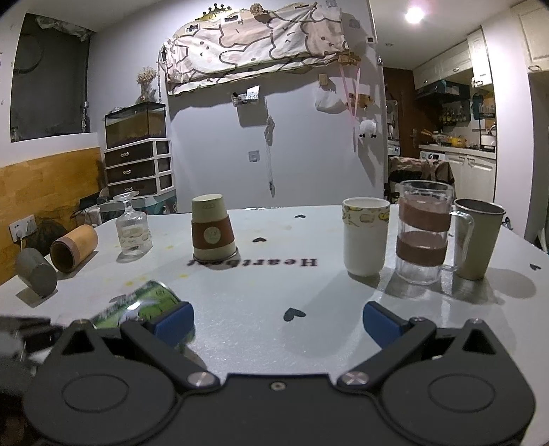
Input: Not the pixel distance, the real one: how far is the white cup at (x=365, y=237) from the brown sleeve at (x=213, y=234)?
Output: 23.6 cm.
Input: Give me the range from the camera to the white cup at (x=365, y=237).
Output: 31.3 cm.
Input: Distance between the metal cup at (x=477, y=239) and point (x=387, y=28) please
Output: 230.3 cm.
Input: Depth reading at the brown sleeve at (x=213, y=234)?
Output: 41.8 cm.
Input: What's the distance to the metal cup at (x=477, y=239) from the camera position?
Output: 25.8 cm.
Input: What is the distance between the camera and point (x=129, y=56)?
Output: 116.6 cm.
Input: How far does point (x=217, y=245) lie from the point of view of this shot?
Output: 42.3 cm.
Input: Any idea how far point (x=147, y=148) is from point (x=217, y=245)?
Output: 95.8 cm.
